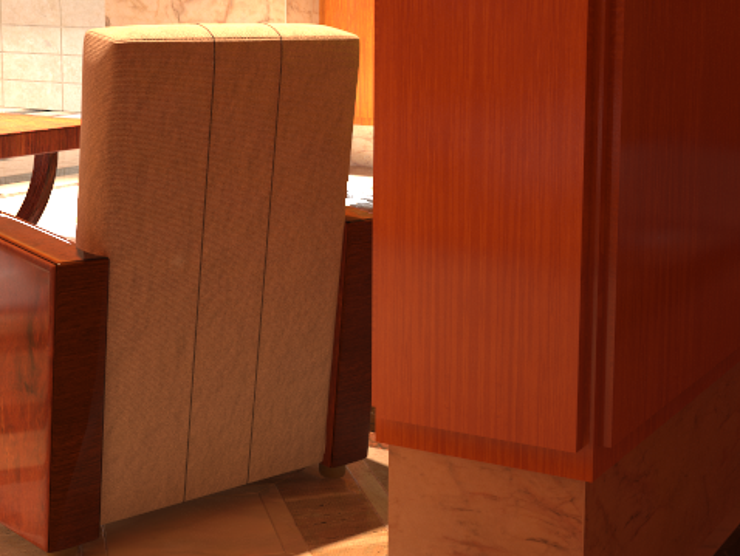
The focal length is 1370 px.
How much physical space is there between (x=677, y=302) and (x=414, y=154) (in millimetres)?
520

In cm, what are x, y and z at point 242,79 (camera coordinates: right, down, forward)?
(-23, -36, 249)

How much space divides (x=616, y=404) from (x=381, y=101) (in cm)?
57

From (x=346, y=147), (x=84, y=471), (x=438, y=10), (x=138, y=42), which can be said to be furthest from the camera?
(x=346, y=147)

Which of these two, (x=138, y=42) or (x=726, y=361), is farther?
(x=726, y=361)

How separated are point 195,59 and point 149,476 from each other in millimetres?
785

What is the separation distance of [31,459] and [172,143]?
0.61m

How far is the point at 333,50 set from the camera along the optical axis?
2.60m

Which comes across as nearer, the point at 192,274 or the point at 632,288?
the point at 632,288

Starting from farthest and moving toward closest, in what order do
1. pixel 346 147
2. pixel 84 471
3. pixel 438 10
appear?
pixel 346 147, pixel 84 471, pixel 438 10

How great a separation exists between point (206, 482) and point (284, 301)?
38 centimetres

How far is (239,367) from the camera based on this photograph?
8.82 ft

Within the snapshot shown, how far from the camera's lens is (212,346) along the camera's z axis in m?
2.63

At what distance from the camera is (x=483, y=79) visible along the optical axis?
1.97 meters

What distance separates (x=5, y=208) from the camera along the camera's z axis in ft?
21.3

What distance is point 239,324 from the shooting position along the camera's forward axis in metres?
2.66

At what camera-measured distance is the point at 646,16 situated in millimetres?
1964

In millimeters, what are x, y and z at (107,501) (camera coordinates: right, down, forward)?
(-474, 402, 2584)

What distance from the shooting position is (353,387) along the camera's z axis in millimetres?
2886

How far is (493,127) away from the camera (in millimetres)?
1974

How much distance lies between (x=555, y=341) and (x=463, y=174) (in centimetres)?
28

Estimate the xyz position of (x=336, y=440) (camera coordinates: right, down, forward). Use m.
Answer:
(-0.07, 0.33, 2.90)

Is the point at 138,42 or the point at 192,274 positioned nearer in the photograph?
the point at 138,42
